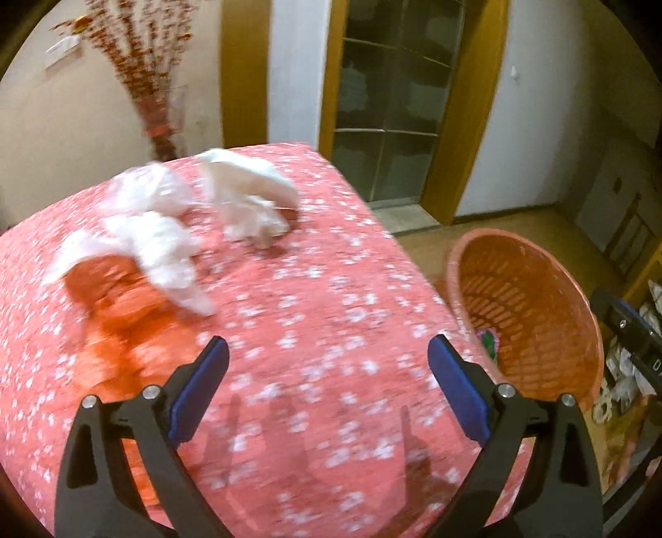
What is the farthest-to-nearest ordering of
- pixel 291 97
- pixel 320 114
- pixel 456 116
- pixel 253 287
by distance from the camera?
pixel 456 116, pixel 320 114, pixel 291 97, pixel 253 287

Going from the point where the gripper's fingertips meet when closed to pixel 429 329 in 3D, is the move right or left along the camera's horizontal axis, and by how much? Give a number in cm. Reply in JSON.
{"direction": "right", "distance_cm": 7.7}

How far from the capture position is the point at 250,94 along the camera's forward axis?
668 mm

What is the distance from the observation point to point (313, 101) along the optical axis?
0.783 m

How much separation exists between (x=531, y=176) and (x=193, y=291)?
106.32 inches

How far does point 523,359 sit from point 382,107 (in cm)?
134.3

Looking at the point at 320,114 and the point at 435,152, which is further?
the point at 435,152

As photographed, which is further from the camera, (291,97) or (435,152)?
(435,152)

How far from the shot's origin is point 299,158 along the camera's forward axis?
0.384 meters

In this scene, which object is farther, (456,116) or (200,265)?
(456,116)

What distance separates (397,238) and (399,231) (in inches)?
2.53

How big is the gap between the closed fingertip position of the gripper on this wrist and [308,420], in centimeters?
5.3

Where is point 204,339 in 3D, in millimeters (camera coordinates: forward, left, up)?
(157, 87, -48)

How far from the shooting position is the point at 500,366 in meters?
0.383

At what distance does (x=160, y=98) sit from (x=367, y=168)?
1.262m

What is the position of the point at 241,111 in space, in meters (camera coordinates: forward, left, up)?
(0.701, 0.294, 0.535)

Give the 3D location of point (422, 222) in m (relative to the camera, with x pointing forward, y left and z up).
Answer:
(1.656, -0.647, 0.333)

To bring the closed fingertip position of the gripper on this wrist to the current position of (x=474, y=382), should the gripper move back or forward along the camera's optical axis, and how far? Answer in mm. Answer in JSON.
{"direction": "back", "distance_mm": 59}

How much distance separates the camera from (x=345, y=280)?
0.208 meters

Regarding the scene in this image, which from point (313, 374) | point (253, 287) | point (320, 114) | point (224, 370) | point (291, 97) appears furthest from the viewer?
point (320, 114)

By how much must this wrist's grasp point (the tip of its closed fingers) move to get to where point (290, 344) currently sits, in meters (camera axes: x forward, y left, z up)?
(0.033, 0.026, -0.014)

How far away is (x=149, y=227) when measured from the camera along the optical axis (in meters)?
0.163

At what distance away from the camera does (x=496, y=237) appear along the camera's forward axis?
0.311 metres

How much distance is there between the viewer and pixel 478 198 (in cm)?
160.9

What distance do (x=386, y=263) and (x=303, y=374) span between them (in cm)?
12.6

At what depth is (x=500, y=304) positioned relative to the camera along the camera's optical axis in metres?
0.380

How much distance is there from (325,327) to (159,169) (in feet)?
0.753
